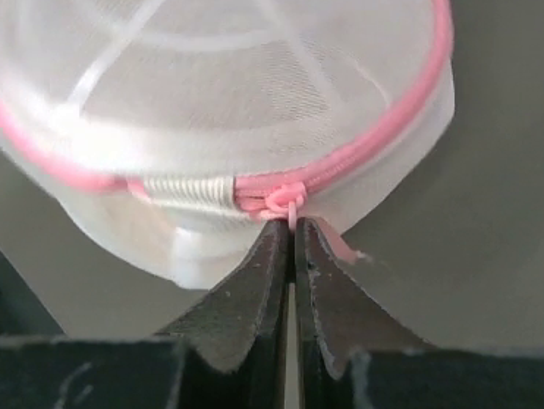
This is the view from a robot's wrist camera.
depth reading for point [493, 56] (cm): 26.6
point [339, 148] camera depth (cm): 14.7
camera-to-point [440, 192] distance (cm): 26.5
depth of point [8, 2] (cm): 16.7
